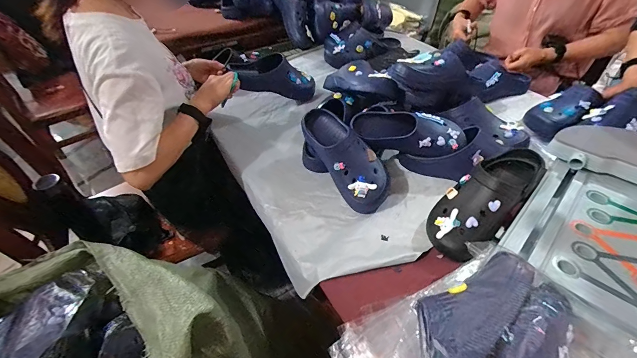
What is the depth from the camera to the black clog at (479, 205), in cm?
61.6
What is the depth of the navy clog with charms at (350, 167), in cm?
71.6
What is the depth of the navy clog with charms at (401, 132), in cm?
73.9
